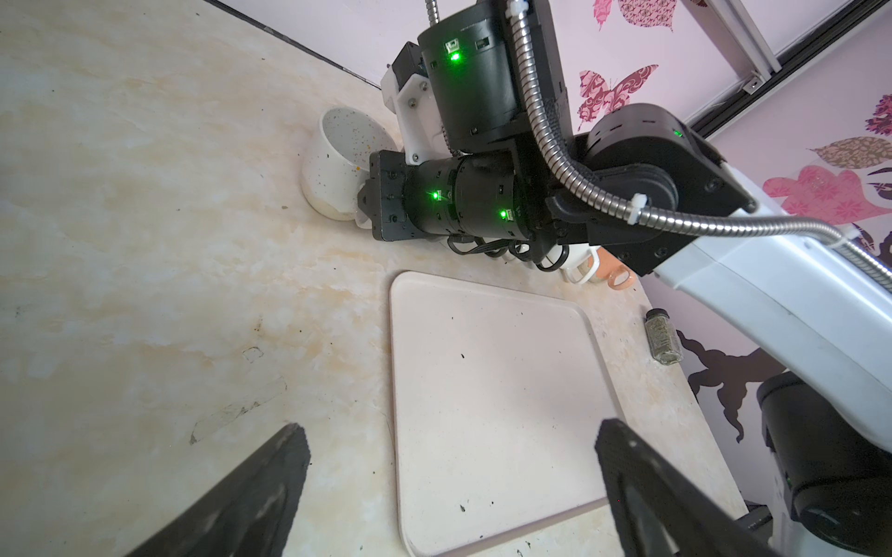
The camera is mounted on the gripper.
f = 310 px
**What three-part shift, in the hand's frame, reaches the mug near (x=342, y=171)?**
Left 106 mm, up 26 mm and forward 261 mm

